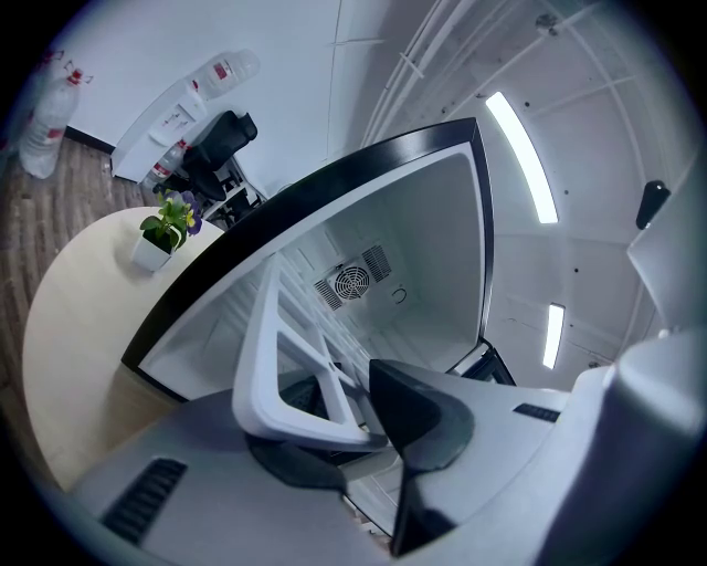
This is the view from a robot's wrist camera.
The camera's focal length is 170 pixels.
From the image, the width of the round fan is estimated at 76 millimetres.
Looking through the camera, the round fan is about 366 millimetres away.
